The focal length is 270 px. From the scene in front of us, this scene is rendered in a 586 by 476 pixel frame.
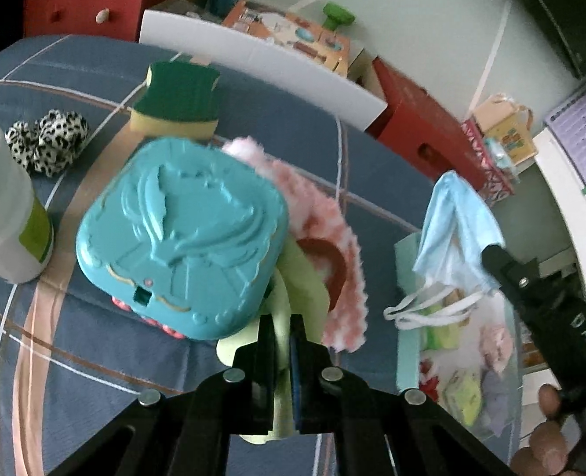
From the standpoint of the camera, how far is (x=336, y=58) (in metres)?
0.400

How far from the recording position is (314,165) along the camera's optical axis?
0.274m

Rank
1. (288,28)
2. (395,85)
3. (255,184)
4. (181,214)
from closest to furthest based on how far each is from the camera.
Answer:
1. (181,214)
2. (255,184)
3. (288,28)
4. (395,85)

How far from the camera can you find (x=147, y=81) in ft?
0.670

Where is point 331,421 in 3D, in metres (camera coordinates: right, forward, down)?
(0.011, 0.059, 0.048)

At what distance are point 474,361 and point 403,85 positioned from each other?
539 millimetres

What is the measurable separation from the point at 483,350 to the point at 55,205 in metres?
0.497

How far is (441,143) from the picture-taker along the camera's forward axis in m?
0.472

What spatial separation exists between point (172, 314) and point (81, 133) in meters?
0.148

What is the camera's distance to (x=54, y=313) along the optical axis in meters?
0.114

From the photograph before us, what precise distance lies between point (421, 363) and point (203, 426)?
0.214m

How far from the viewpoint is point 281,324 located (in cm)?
10.7

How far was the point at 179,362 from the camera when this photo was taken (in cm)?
14.2

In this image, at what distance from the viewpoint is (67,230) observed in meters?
0.137

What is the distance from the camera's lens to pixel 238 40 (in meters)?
0.297

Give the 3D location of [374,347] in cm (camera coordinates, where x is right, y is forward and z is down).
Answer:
(7.1, 21.1, 9.2)

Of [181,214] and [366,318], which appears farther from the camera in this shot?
[366,318]

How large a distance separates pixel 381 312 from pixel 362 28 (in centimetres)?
63.7

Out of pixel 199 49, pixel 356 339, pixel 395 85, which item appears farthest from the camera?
pixel 395 85

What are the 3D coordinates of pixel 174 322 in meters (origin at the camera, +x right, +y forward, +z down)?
(-0.042, 0.085, 0.030)

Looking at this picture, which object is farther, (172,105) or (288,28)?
(288,28)

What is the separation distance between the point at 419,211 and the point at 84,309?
0.380 metres

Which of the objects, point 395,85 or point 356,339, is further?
point 395,85
